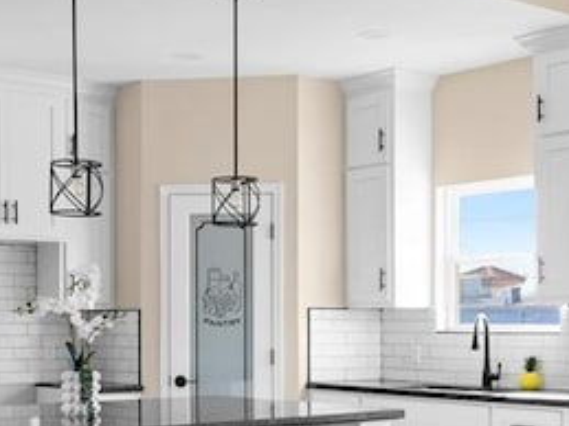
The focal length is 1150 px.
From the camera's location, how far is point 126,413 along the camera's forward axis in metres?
4.52

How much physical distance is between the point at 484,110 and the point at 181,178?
189 cm

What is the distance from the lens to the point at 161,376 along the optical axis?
7100 mm

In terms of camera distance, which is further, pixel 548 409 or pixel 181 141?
pixel 181 141

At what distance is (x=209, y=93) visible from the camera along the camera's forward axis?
288 inches

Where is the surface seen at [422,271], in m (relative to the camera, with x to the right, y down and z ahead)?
(0.86, 0.37, 7.30)

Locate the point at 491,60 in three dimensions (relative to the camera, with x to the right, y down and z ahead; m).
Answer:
(1.21, -0.89, 7.02)

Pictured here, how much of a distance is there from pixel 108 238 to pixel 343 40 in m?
2.07

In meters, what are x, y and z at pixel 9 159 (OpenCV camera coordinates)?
(-1.66, -0.33, 6.89)

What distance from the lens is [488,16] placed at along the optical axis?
6022mm

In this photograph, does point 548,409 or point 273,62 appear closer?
point 548,409

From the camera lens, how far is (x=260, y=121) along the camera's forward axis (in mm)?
7299

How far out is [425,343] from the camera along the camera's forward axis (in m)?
7.37

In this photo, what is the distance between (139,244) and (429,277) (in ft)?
6.04

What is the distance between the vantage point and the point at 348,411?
4.71m

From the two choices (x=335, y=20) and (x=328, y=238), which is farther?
(x=328, y=238)

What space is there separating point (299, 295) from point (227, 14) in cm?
203

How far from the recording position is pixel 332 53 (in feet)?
22.1

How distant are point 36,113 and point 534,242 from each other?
3062 mm

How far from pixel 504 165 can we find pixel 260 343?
1811 mm

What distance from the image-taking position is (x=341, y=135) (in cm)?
750
